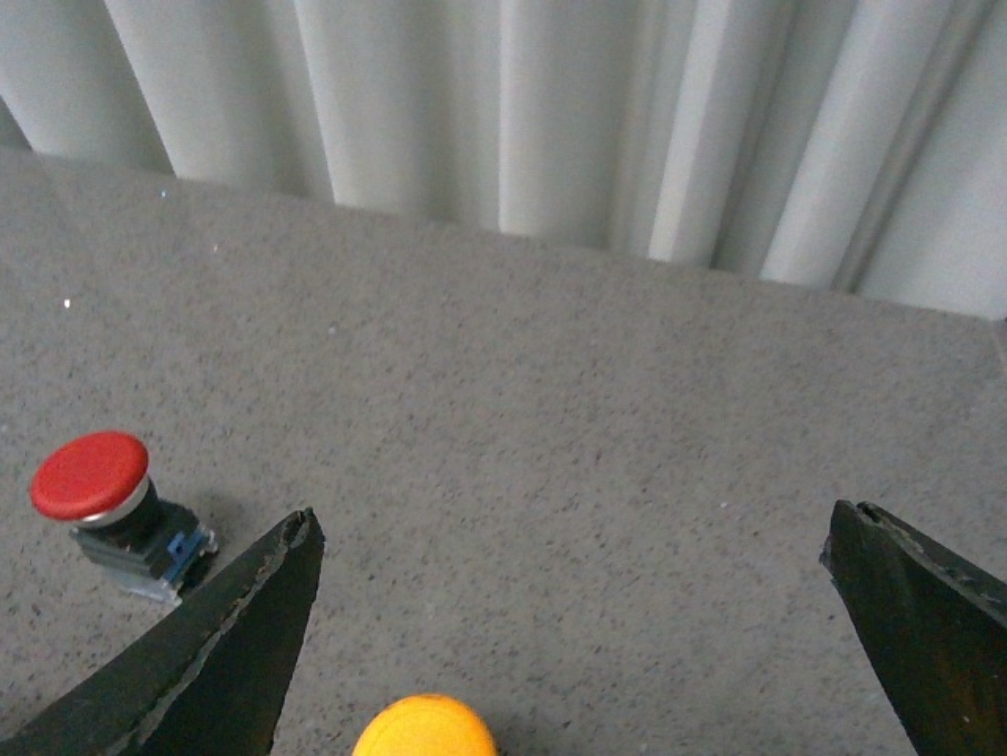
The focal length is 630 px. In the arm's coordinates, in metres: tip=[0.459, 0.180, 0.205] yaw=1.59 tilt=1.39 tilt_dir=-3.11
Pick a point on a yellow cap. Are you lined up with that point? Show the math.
Yellow cap: pixel (424, 726)
Where the gripper would land if it went straight down: below the picture
Offset right in the picture ≈ -0.032 m
Offset up in the picture ≈ 0.006 m
Picture right, in the arm's axes = (cos(yaw), sin(yaw)) = (cos(1.59), sin(1.59)) = (-0.019, 1.000)
Picture up, in the arm's axes = (-sin(yaw), cos(yaw)) = (-1.000, -0.019)
Move = offset right × picture right + offset up × picture up = -0.032 × (-0.019, 1.000) + 0.006 × (-1.000, -0.019) = (-0.005, -0.032) m
Goal = tip + move = (0.459, 0.180) + (-0.005, -0.032) = (0.454, 0.148) m
Distance to move = √((-0.005)² + (-0.032)²) = 0.032 m
Lined up (within 0.02 m)? 0.032 ≥ 0.02, so no
